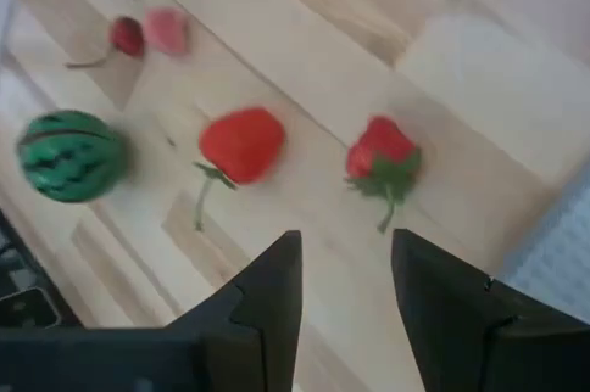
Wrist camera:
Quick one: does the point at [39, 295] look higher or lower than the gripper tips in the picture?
lower

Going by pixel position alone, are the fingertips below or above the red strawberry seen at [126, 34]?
below

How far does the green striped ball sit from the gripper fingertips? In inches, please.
8.2 inches

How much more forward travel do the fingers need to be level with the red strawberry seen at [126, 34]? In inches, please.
6.9 inches

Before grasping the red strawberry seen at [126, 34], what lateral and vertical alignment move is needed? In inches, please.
left 5.1 inches and up 2.1 inches

